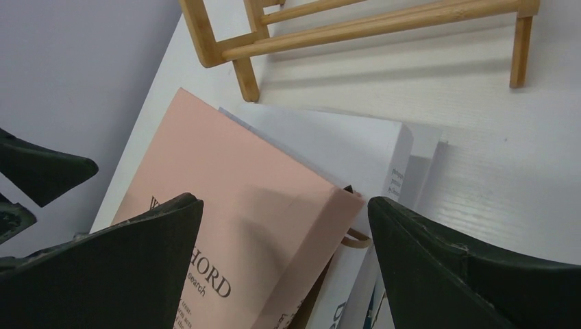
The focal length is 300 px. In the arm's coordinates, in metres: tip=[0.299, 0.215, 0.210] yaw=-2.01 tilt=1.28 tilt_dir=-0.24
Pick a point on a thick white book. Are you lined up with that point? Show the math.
Thick white book: pixel (343, 144)
Where the gripper would land if lowered straight down: (293, 202)
Gap right in the image ~ 0.000 m
Gap up in the image ~ 0.062 m
Image right, in the arm's axes = (cos(yaw), sin(yaw)) = (cos(-2.01), sin(-2.01)) = (-0.425, -0.905)
Image up, in the arm's axes = (-sin(yaw), cos(yaw)) = (0.905, -0.425)
Move = gap right * image right + gap up * image up = 0.000 * (-0.425, -0.905) + 0.062 * (0.905, -0.425) = (0.056, -0.026) m
New position = tip + move = (0.299, 0.215) + (0.056, -0.026) = (0.355, 0.189) m
Length of the move = sqrt(0.056**2 + (-0.026)**2) = 0.062 m
Lined up (within 0.02 m)? 0.062 >= 0.02, so no
